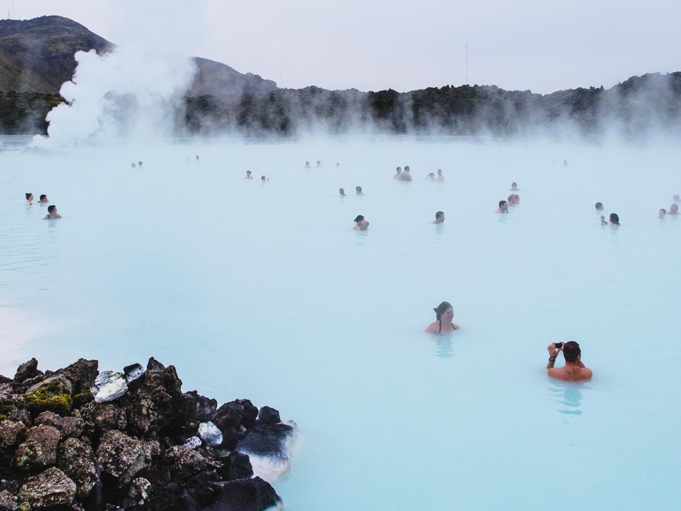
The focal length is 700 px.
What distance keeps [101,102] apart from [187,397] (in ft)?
112

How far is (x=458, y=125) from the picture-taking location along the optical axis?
45141mm

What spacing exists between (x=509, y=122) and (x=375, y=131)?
28.2ft

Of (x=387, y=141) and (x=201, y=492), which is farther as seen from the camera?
(x=387, y=141)

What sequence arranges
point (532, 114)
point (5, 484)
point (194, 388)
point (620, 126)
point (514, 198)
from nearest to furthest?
point (5, 484) < point (194, 388) < point (514, 198) < point (620, 126) < point (532, 114)

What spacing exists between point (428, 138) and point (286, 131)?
466 inches

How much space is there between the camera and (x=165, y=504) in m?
3.77

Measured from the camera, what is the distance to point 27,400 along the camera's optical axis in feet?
13.7

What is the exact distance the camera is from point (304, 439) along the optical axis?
4.92m

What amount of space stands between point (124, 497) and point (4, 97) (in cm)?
4792

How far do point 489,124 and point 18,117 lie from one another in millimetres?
29197

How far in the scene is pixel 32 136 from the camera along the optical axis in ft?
124

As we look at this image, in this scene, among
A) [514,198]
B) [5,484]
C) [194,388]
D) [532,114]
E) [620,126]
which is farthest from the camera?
[532,114]

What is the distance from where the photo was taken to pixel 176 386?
453cm

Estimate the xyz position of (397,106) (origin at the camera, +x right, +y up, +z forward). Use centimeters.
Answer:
(381, 1001, 4721)

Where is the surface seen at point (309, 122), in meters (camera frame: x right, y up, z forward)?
(-2.09, 8.99, 47.71)

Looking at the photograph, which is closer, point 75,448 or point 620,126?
point 75,448

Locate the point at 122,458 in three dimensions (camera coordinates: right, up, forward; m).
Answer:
(-1.19, -1.11, 3.86)

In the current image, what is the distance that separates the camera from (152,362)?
4999 millimetres

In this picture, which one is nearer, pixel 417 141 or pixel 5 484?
pixel 5 484

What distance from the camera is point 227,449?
4445 millimetres

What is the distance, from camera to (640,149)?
31562 millimetres

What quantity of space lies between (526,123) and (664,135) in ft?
38.1
